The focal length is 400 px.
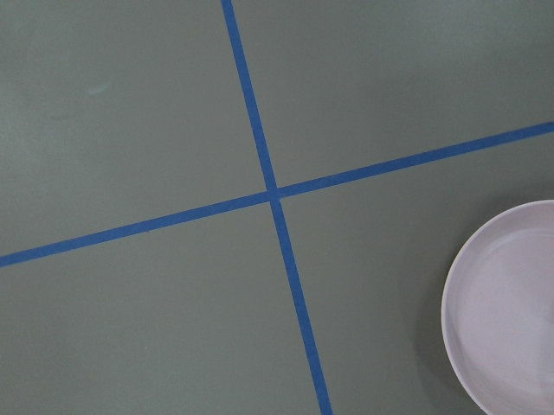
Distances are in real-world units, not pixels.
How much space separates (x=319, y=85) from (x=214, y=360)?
0.28m

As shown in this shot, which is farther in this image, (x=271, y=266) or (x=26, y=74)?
(x=26, y=74)

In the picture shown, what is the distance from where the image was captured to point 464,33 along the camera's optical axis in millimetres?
386

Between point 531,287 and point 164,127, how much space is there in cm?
36.7

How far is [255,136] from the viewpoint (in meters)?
0.38

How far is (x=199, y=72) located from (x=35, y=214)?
208 mm

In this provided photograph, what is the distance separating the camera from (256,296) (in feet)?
1.21

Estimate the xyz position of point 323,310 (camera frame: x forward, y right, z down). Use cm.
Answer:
(36.6, 4.2, 9.3)

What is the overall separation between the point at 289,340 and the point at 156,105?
255 mm

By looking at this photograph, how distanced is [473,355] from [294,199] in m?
0.21

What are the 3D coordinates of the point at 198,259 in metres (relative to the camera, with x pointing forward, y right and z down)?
(0.374, -0.073, 0.047)

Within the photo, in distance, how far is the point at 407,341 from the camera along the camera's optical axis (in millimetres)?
361

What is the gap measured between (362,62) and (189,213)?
22.0cm

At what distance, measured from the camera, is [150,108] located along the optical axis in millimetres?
390

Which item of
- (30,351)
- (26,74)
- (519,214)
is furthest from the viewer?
(26,74)

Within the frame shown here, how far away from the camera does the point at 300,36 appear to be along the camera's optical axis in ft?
1.28

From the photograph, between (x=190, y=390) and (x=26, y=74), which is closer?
(x=190, y=390)

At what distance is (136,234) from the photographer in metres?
0.38

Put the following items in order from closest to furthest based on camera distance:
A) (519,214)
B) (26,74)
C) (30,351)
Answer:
(519,214) < (30,351) < (26,74)

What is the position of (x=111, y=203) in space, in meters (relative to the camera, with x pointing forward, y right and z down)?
(0.382, -0.158, -0.005)

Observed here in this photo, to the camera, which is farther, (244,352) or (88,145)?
(88,145)

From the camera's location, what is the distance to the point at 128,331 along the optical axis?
0.37 metres

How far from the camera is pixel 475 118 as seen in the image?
37.7 centimetres
